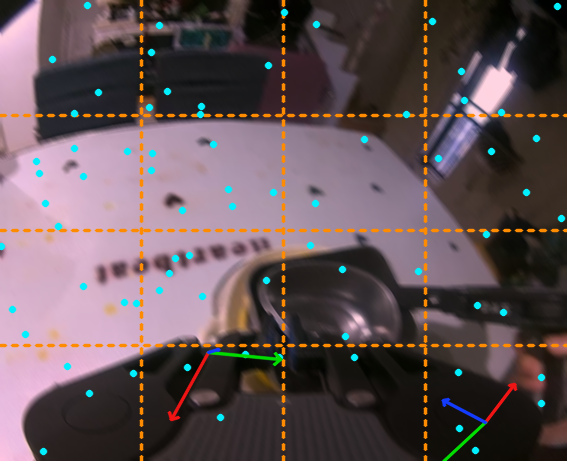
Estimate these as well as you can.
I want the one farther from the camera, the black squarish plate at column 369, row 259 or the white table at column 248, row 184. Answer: the white table
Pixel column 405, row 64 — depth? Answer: 1.95 m
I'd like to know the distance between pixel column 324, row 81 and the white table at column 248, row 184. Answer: 1.83 m
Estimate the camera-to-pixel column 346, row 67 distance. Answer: 1.76 m
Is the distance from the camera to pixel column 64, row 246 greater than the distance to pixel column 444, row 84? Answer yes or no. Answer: no
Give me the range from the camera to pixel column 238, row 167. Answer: 0.41 m
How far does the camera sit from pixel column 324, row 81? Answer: 1.68 m
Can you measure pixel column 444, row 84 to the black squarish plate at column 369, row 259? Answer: 2.59 m
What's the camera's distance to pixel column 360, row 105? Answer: 2.42 m
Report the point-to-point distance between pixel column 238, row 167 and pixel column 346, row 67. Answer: 2.09 m
